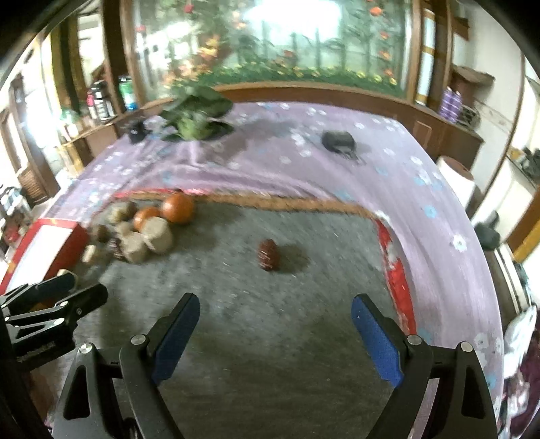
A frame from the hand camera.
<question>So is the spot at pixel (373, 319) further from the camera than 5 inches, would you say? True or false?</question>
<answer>false</answer>
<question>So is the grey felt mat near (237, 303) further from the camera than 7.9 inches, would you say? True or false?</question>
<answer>false</answer>
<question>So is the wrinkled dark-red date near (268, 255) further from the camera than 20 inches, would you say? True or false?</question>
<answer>false</answer>
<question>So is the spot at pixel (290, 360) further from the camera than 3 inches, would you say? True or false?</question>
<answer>true</answer>
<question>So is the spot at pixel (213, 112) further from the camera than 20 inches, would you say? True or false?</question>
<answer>false</answer>
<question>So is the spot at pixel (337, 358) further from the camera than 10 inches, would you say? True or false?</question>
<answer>false</answer>
